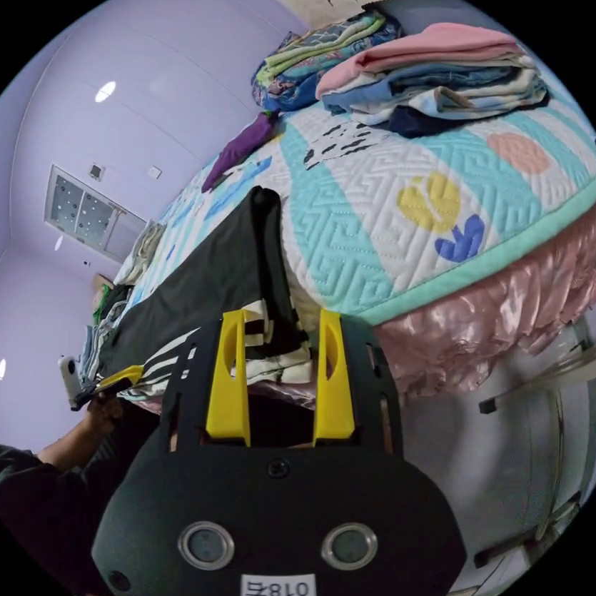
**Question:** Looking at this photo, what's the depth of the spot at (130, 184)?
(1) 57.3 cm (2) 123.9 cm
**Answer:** 2

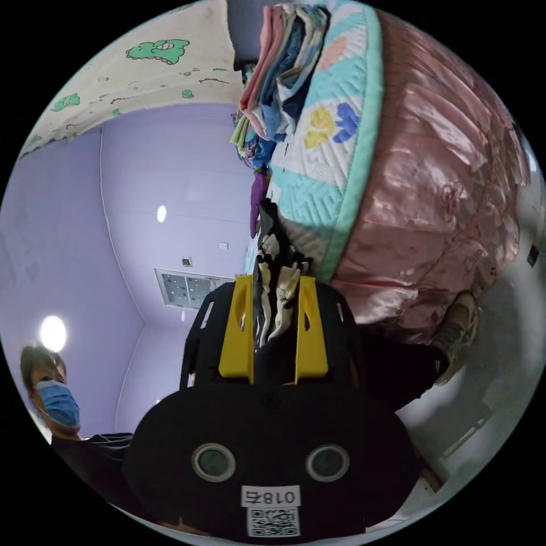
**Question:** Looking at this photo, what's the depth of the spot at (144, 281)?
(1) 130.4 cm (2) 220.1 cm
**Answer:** 2

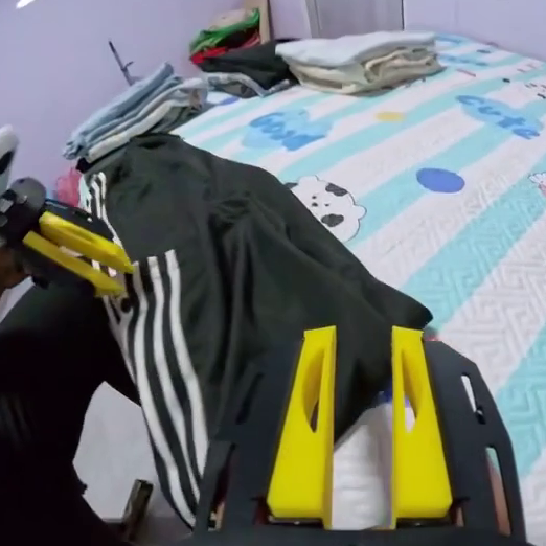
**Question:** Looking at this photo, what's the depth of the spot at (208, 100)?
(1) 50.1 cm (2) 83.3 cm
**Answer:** 2

